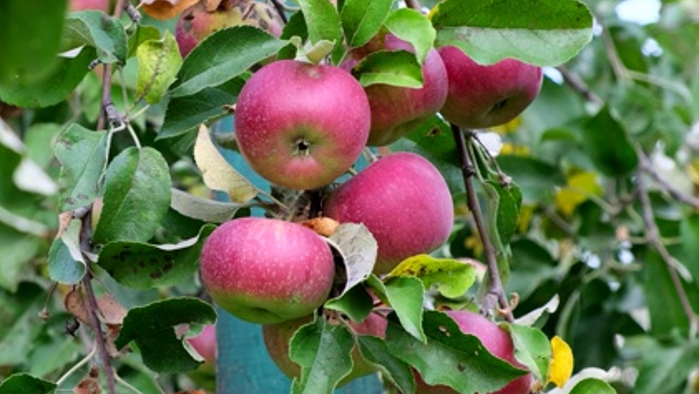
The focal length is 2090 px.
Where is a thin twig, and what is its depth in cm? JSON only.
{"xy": [482, 228], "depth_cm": 119.5}
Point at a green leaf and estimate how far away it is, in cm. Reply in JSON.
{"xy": [513, 24], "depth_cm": 112.0}
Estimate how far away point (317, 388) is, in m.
1.045
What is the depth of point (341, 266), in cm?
108.3
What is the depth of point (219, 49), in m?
1.125
